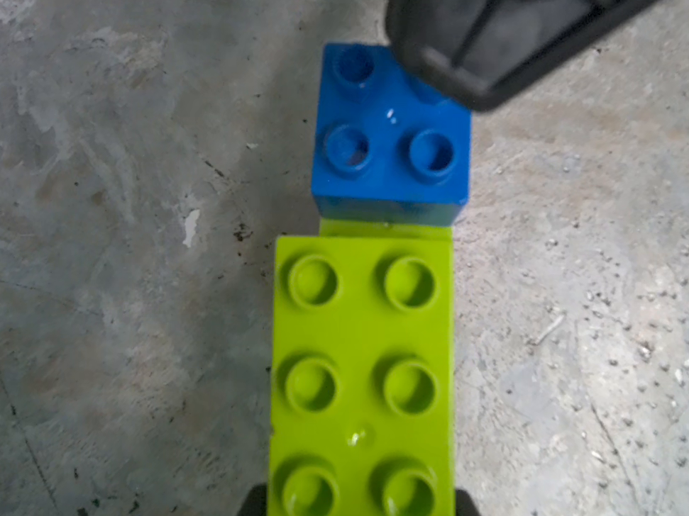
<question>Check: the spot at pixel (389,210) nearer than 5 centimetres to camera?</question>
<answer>no</answer>
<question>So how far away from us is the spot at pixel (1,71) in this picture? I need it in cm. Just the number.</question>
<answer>16.6</answer>
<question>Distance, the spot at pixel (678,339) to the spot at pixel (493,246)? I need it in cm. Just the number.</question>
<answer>6.1</answer>
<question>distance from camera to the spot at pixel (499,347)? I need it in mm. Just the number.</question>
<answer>146</answer>
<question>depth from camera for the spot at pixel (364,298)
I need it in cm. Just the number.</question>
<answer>8.4</answer>
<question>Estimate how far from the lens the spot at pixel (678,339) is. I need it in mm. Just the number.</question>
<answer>143</answer>
